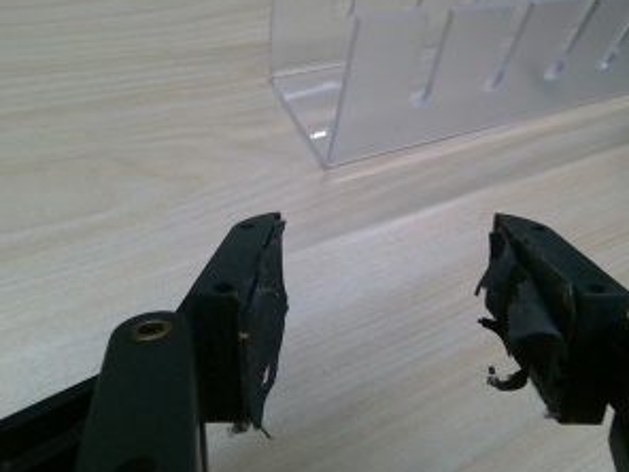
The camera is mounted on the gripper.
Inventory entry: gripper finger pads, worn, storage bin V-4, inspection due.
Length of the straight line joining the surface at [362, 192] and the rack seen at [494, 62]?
7.5 cm.
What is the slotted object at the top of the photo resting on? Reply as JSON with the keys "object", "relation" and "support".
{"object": "slotted object", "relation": "on", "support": "light wood-grain surface"}
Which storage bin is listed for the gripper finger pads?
Bin V-4
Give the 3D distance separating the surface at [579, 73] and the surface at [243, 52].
16.7 cm.
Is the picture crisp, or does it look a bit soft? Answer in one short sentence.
The picture looks a little soft and grainy.
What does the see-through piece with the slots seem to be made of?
Clear plastic, possibly acrylic
